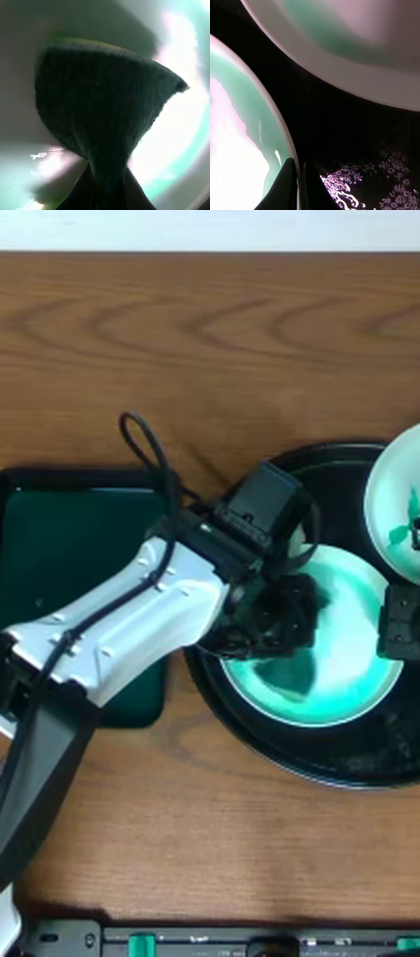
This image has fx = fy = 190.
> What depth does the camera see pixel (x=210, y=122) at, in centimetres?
About 11.4 centimeters.
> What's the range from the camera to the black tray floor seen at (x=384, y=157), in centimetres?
About 9.8 centimeters.
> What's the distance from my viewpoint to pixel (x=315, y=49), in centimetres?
About 9.2 centimeters.
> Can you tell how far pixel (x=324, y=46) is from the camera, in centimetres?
About 9.1 centimeters.
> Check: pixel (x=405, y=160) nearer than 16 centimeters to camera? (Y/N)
Y.
